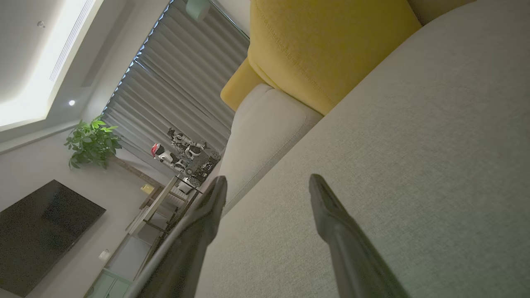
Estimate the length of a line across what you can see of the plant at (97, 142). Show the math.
Real span ≈ 71.7 cm
Edge pixels: (72, 148), (120, 138)
Span in the image = √((120 − 72)² + (148 − 138)²) = 49 px
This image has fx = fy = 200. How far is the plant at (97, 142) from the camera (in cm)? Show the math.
Distance = focal length × real span ÷ span in the image = 200 × 71.7 ÷ 49 = 292.7 cm
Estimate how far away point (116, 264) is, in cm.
206.9
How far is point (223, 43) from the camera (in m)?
3.294
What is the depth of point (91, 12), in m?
2.363
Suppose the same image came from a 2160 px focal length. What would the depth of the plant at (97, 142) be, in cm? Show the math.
Distance = focal length × real span ÷ span in the image = 2160 × 71.7 ÷ 49 = 3160.7 cm
